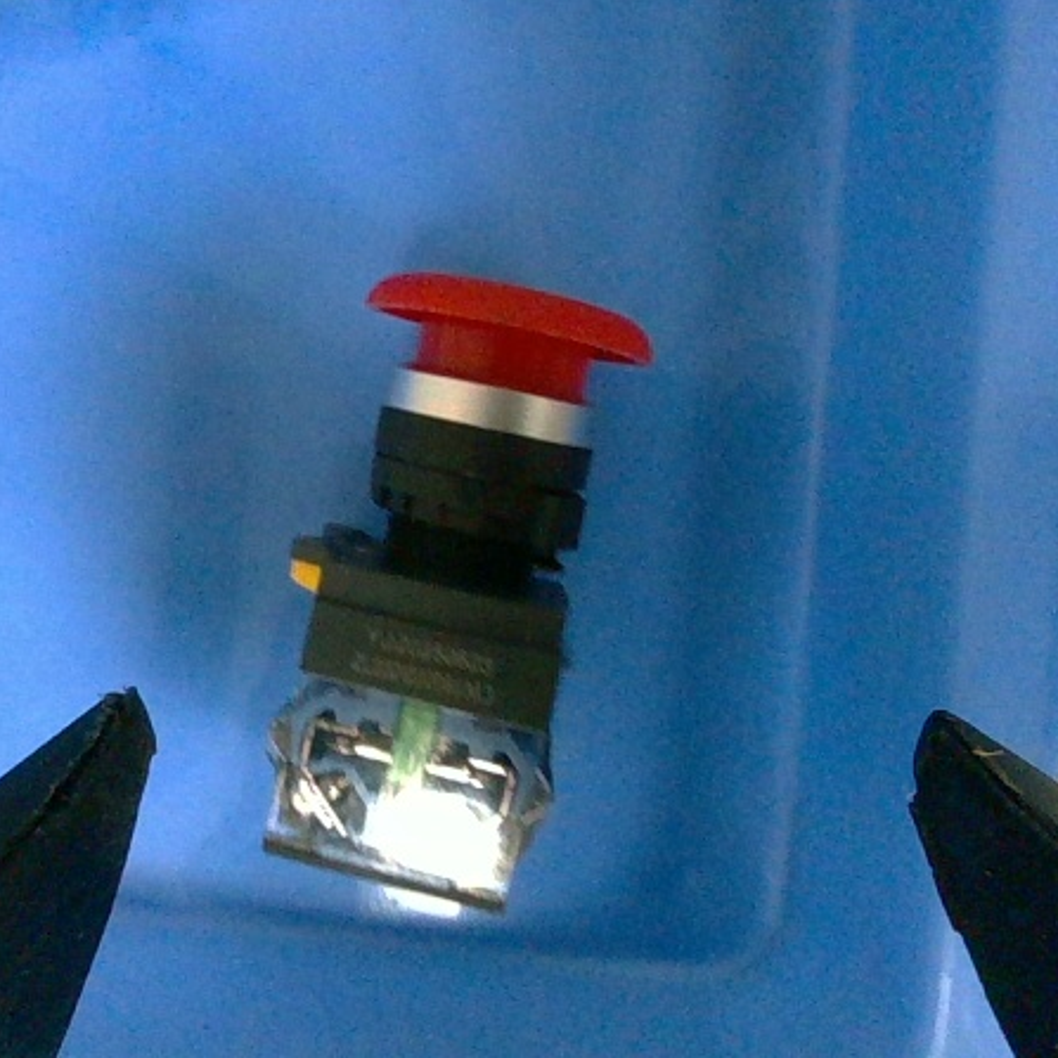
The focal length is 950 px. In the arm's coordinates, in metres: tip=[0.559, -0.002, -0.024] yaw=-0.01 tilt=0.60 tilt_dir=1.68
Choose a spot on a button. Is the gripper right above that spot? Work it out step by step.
Button: pixel (441, 611)
Spot straight below the gripper: (510, 685)
Error right in the picture: about -0.009 m
Error up in the picture: about 0.009 m
Picture right, in the arm's axes = (cos(yaw), sin(yaw)) = (cos(-0.01), sin(-0.01)) = (1.000, -0.010)
Picture up, in the arm's axes = (-sin(yaw), cos(yaw)) = (0.010, 1.000)
Move = error right * picture right + error up * picture up = -0.009 * (1.000, -0.010) + 0.009 * (0.010, 1.000) = (-0.009, 0.009) m
Target = tip + move = (0.559, -0.002) + (-0.009, 0.009) = (0.550, 0.007) m
Length of the move = sqrt((-0.009)^2 + 0.009^2) = 0.013 m
Lined up (within 0.02 m)? 0.013 < 0.02, so yes
